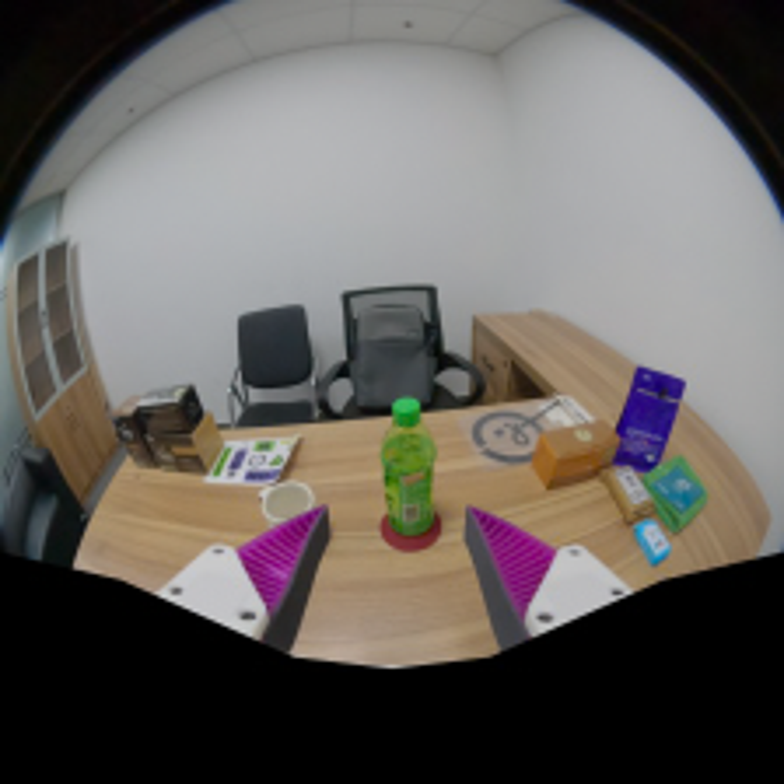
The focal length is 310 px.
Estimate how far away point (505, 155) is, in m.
1.31
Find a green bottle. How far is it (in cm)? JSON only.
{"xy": [407, 470], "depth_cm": 31.9}
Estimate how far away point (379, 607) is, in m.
0.30
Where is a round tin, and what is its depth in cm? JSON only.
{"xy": [512, 435], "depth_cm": 56.5}
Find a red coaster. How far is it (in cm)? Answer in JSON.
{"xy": [411, 544], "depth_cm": 37.6}
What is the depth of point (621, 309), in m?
0.88
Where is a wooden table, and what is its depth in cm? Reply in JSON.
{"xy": [386, 596], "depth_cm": 31.0}
